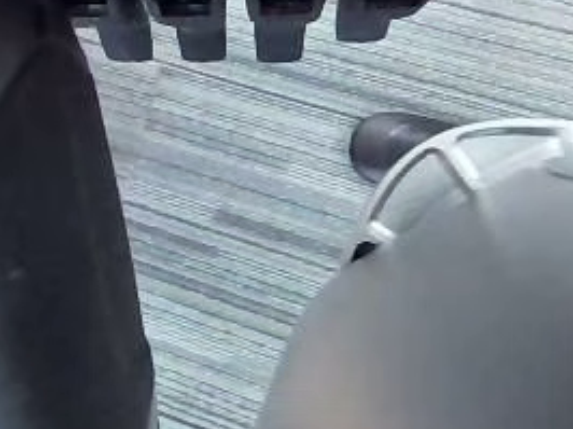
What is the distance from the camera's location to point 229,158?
0.594 metres

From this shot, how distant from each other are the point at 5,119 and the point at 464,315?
0.109 metres

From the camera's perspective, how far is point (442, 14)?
57.5 cm

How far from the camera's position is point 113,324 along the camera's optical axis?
69 millimetres

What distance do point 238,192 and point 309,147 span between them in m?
0.077

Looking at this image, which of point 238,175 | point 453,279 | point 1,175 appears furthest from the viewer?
point 238,175

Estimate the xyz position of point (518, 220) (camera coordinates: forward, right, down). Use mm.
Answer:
(157, 53, 1)

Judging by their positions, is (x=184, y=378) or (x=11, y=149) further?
(x=184, y=378)

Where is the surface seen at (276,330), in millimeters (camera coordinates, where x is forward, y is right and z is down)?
(599, -10, 103)

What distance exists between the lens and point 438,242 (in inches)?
6.35

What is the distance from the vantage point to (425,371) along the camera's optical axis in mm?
133

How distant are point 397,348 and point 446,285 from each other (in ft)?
0.059

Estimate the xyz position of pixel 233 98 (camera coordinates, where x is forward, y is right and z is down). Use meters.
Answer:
(0.592, -0.049, -0.108)

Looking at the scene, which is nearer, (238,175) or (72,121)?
(72,121)

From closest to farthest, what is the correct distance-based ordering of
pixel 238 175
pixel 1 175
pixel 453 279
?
1. pixel 1 175
2. pixel 453 279
3. pixel 238 175

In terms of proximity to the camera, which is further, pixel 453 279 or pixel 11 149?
pixel 453 279

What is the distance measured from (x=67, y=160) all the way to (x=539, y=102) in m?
0.570

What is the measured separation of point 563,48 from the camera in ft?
1.867

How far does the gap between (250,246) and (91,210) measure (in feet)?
1.748

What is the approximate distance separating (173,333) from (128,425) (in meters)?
0.546

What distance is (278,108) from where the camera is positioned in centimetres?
59.0

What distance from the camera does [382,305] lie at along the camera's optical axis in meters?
0.155

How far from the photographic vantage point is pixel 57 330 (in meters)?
0.061
